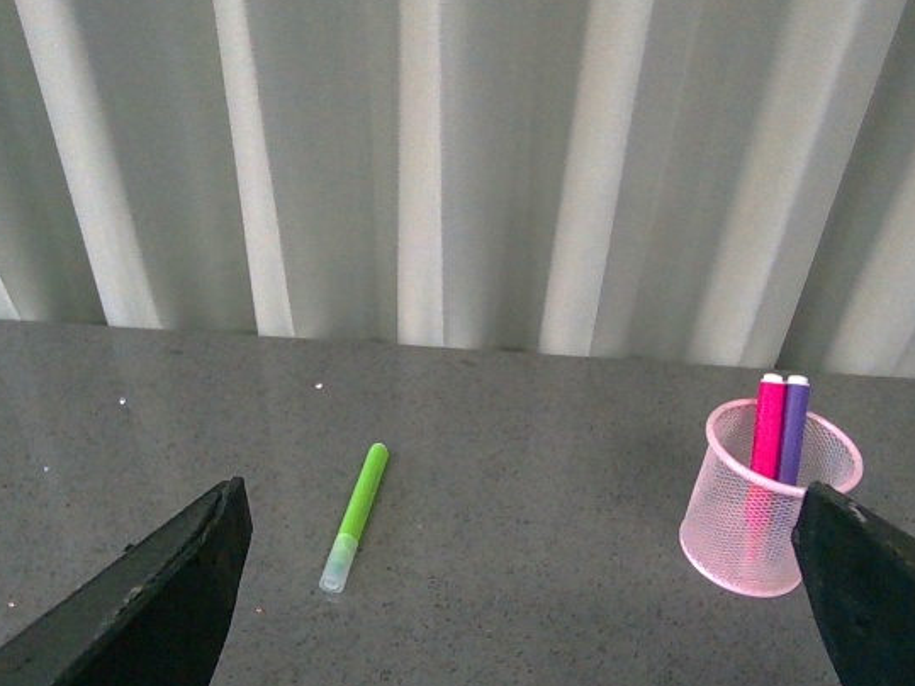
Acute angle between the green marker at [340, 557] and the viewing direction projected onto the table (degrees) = 7°
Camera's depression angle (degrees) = 29°
